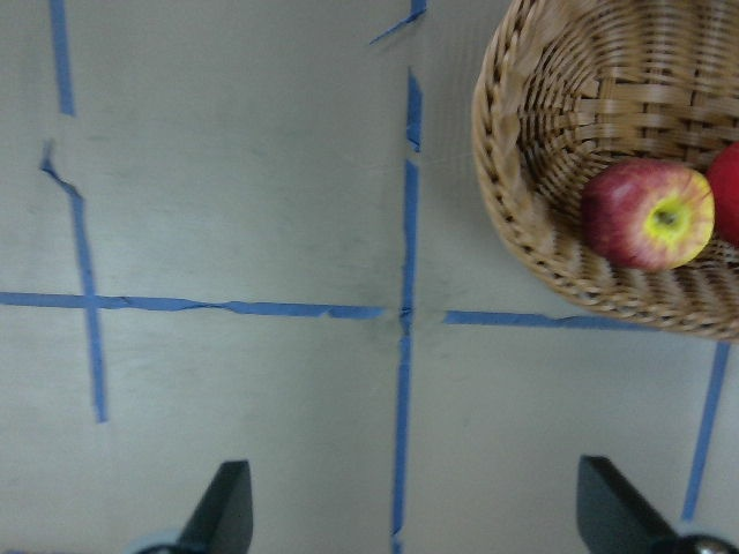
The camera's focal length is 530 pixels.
How far must the jaws travel forward to reach the level of the apple at (644, 208), in millimetres?
158
The apple at (644, 208) is on the left or the right of the end effector?
right
